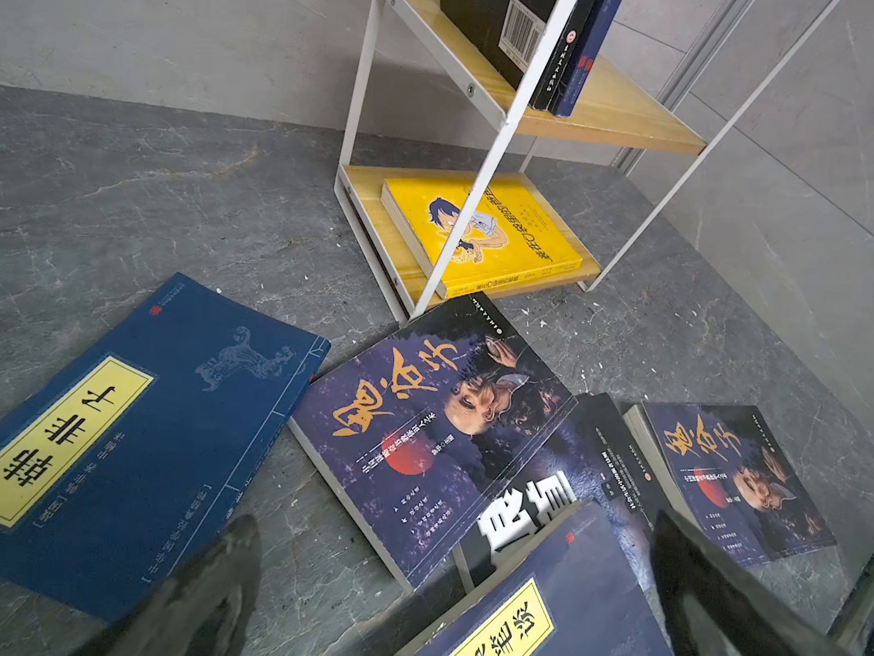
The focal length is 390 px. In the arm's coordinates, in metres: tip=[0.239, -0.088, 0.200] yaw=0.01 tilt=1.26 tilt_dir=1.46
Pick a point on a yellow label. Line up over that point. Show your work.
Yellow label: pixel (10, 483)
Going straight down, the gripper lands at: (343, 648)
Error right in the image ≈ -0.186 m
Error up in the image ≈ 0.056 m
Image right, in the arm's axes = (cos(yaw), sin(yaw)) = (cos(0.01), sin(0.01)) = (1.000, 0.010)
Image up, in the arm's axes = (-sin(yaw), cos(yaw)) = (-0.010, 1.000)
Move = error right × image right + error up × image up = -0.186 × (1.000, 0.010) + 0.056 × (-0.010, 1.000) = (-0.187, 0.054) m
Goal = tip + move = (0.239, -0.088) + (-0.187, 0.054) = (0.052, -0.034) m
Distance to move = √((-0.187)² + 0.054²) = 0.195 m
Lined up before moving (within 0.02 m)? 0.195 ≥ 0.02, so no
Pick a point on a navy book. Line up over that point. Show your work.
Navy book: pixel (104, 481)
Going straight down, the gripper lands at: (343, 648)
Error right in the image ≈ -0.148 m
Error up in the image ≈ 0.063 m
Image right, in the arm's axes = (cos(yaw), sin(yaw)) = (cos(0.01), sin(0.01)) = (1.000, 0.010)
Image up, in the arm's axes = (-sin(yaw), cos(yaw)) = (-0.010, 1.000)
Move = error right × image right + error up × image up = -0.148 × (1.000, 0.010) + 0.063 × (-0.010, 1.000) = (-0.149, 0.062) m
Goal = tip + move = (0.239, -0.088) + (-0.149, 0.062) = (0.090, -0.026) m
Distance to move = √((-0.149)² + 0.062²) = 0.161 m
Lined up before moving (within 0.02 m)? 0.161 ≥ 0.02, so no
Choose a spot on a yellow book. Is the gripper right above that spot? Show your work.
Yellow book: pixel (515, 248)
Going straight down, the gripper lands at: (343, 648)
Error right in the image ≈ 0.117 m
Error up in the image ≈ 0.330 m
Image right, in the arm's axes = (cos(yaw), sin(yaw)) = (cos(0.01), sin(0.01)) = (1.000, 0.010)
Image up, in the arm's axes = (-sin(yaw), cos(yaw)) = (-0.010, 1.000)
Move = error right × image right + error up × image up = 0.117 × (1.000, 0.010) + 0.330 × (-0.010, 1.000) = (0.114, 0.331) m
Goal = tip + move = (0.239, -0.088) + (0.114, 0.331) = (0.353, 0.243) m
Distance to move = √(0.114² + 0.331²) = 0.350 m
Lined up (within 0.02 m)? 0.350 ≥ 0.02, so no
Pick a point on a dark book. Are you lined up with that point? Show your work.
Dark book: pixel (429, 419)
Going straight down, the gripper lands at: (343, 648)
Error right in the image ≈ 0.035 m
Error up in the image ≈ 0.129 m
Image right, in the arm's axes = (cos(yaw), sin(yaw)) = (cos(0.01), sin(0.01)) = (1.000, 0.010)
Image up, in the arm's axes = (-sin(yaw), cos(yaw)) = (-0.010, 1.000)
Move = error right × image right + error up × image up = 0.035 × (1.000, 0.010) + 0.129 × (-0.010, 1.000) = (0.034, 0.129) m
Goal = tip + move = (0.239, -0.088) + (0.034, 0.129) = (0.273, 0.041) m
Distance to move = √(0.034² + 0.129²) = 0.133 m
Lined up (within 0.02 m)? 0.133 ≥ 0.02, so no
